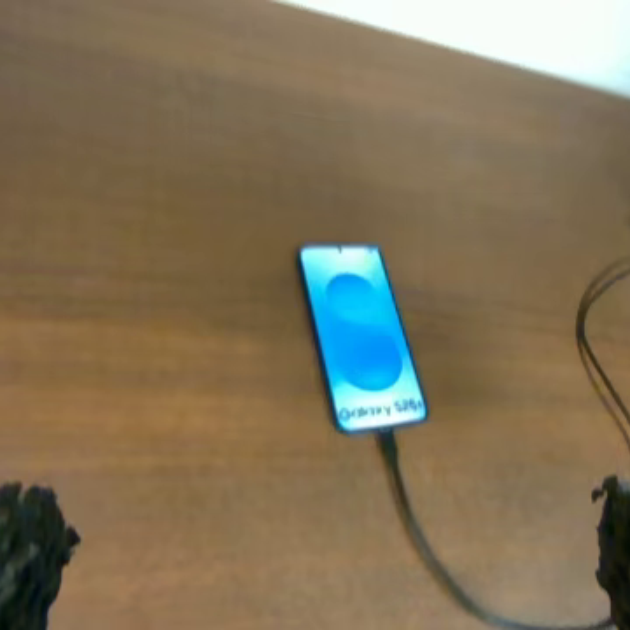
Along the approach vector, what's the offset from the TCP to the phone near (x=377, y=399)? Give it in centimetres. Only counting the approach direction, the phone near (x=377, y=399) is forward of the fingertip plane by 28.1 centimetres.
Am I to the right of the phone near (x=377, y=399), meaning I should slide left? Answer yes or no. no
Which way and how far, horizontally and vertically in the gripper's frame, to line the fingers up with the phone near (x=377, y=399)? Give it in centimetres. In the gripper's own frame, pointing the fingers straight at the phone near (x=377, y=399) calls for a shift of 3.0 centimetres to the right and 16.9 centimetres down.
